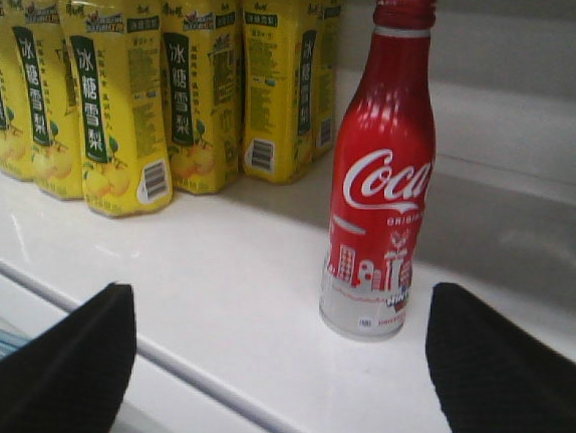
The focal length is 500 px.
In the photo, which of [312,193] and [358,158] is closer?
[358,158]

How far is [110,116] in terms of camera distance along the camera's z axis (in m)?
0.355

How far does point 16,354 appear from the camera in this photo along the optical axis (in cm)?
8.5

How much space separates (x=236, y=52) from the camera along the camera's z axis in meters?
0.438

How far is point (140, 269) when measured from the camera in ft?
1.188

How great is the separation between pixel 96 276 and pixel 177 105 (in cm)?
15.3

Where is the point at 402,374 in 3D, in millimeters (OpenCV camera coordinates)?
(65, 89, 287)

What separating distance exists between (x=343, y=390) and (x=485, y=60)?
1.085 ft

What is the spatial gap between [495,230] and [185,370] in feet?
1.028

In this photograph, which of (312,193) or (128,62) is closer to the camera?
(128,62)

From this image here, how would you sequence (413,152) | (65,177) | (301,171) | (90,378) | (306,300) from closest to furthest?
1. (90,378)
2. (413,152)
3. (306,300)
4. (65,177)
5. (301,171)

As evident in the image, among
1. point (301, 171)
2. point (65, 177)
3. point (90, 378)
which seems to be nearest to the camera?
point (90, 378)

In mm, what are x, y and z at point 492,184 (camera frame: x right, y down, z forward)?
(200, -32, 491)

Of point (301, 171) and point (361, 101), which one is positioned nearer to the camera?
point (361, 101)

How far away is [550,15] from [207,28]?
283 millimetres

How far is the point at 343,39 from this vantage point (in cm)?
50.4

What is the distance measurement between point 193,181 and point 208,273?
10.9 cm

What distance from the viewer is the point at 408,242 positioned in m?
0.269

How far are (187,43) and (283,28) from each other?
80 millimetres

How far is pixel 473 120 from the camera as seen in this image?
47.8cm

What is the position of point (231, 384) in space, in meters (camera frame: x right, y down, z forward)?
(-0.030, 0.090, 0.274)

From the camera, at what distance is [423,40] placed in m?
0.225

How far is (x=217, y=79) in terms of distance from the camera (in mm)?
403
